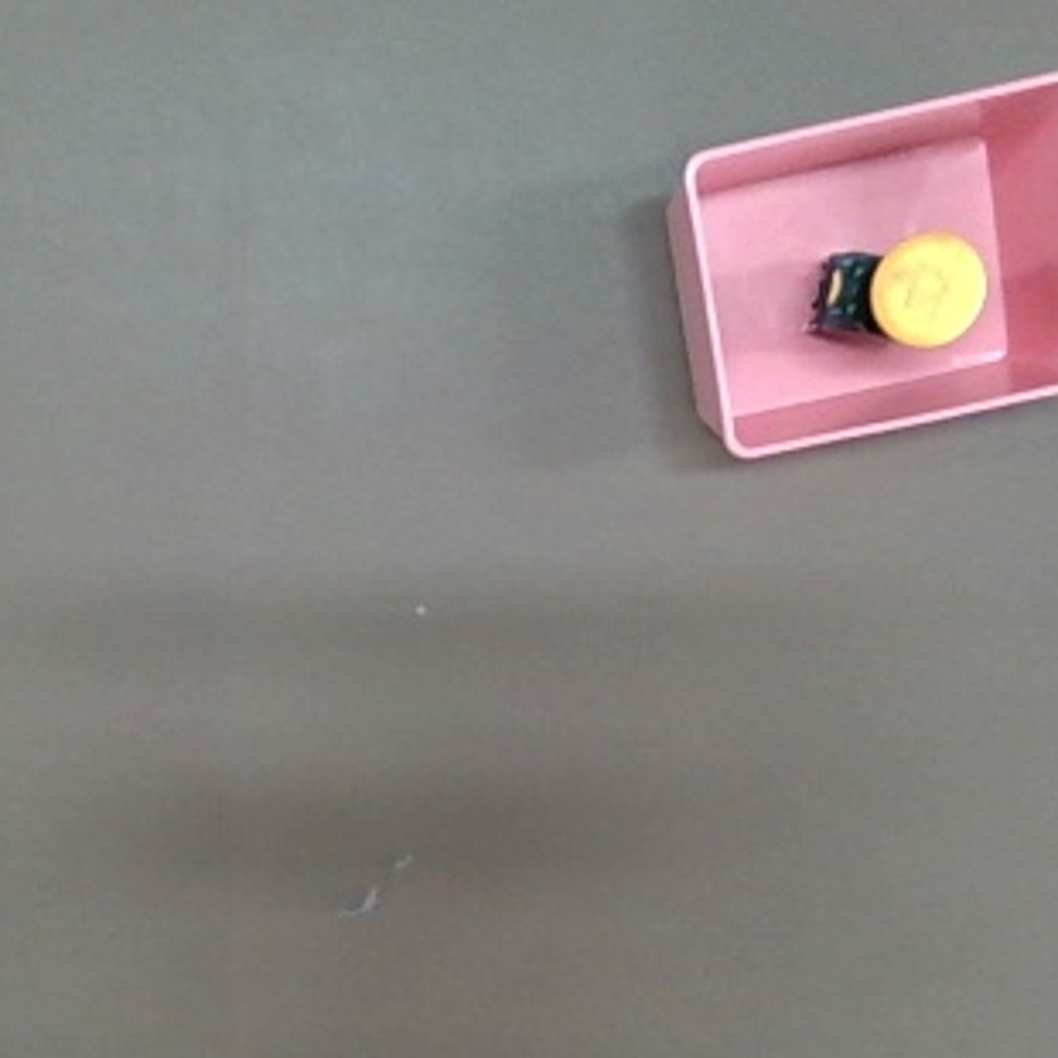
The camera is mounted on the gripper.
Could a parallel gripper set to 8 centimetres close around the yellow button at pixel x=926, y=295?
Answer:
Yes.
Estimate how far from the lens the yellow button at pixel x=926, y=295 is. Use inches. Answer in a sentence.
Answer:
Along the camera's viewing axis, the yellow button at pixel x=926, y=295 is 18.0 inches out.
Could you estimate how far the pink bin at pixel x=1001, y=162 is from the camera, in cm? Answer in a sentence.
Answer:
From the viewpoint of this photo, the pink bin at pixel x=1001, y=162 is 51.4 centimetres away.
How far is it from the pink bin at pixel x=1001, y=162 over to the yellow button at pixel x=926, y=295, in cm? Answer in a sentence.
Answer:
distance from the pink bin at pixel x=1001, y=162 to the yellow button at pixel x=926, y=295 is roughly 10.5 centimetres
